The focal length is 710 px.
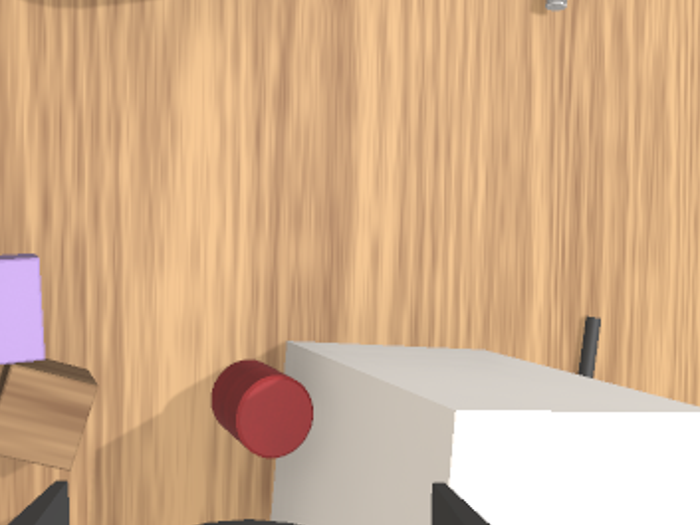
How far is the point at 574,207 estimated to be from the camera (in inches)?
12.08

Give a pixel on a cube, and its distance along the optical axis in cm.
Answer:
[38, 413], 18.8 cm

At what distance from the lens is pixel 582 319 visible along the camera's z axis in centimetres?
31.2

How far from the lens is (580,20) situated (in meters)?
0.30

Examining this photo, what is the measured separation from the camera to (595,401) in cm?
19.9

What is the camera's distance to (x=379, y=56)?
0.856 ft

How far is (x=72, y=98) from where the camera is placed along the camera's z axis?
211 millimetres

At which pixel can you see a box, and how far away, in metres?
(510,456), 0.171 metres

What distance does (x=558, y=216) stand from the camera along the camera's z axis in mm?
303

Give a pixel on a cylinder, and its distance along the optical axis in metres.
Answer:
[262,409], 0.217 metres
